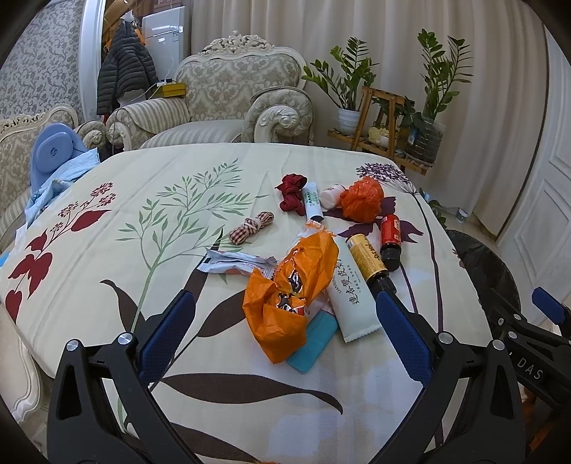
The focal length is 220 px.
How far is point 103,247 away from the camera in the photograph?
0.204 metres

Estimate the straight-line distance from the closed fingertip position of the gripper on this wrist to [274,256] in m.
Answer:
0.084

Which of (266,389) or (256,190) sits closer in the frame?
(266,389)

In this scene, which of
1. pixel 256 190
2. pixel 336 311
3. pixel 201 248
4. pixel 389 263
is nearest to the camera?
pixel 336 311

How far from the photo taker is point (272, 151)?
437 mm

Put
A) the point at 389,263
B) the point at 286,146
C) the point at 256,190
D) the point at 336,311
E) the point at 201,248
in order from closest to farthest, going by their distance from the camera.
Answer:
the point at 336,311, the point at 389,263, the point at 201,248, the point at 256,190, the point at 286,146

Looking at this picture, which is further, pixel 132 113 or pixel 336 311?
pixel 132 113

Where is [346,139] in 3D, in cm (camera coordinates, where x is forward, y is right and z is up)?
(104.8, 31.2, 47.1)

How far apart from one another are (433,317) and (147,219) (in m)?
0.344

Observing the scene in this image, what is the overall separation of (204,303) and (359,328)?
0.417ft

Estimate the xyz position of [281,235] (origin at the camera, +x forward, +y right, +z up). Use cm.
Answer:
(24.0, -0.6, -0.5)

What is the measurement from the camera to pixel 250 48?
1.298m

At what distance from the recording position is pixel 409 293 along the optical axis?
17.9 cm

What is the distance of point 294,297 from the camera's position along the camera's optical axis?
0.443ft

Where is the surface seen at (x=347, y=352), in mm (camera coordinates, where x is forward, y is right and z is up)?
(141, 45, -91)

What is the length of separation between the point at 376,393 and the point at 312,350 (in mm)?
59

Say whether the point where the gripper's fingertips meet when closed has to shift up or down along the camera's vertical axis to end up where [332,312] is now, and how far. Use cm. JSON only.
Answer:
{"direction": "down", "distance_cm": 3.1}

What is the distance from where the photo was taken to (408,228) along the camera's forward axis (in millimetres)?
250

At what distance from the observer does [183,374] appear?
0.392 feet

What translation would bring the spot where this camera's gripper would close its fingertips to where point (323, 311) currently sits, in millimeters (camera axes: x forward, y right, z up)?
(33, 30, -28)

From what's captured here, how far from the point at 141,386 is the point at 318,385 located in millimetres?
119

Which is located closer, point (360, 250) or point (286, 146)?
point (360, 250)

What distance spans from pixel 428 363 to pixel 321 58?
1830mm

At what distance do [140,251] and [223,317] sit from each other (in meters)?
0.130

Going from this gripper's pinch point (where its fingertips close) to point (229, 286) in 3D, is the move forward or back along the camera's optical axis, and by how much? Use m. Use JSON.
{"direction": "forward", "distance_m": 0.055}

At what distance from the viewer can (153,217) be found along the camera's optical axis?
0.254 meters

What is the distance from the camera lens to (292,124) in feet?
2.988
